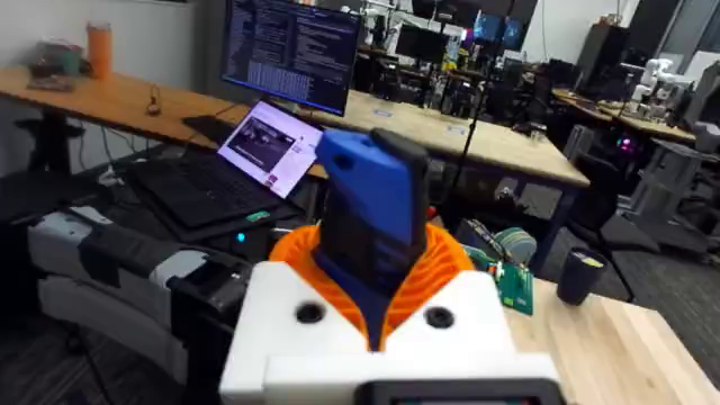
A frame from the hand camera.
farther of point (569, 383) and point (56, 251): point (569, 383)
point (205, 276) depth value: 36.5 centimetres
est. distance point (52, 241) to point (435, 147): 162.3 centimetres
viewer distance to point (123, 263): 37.6 centimetres
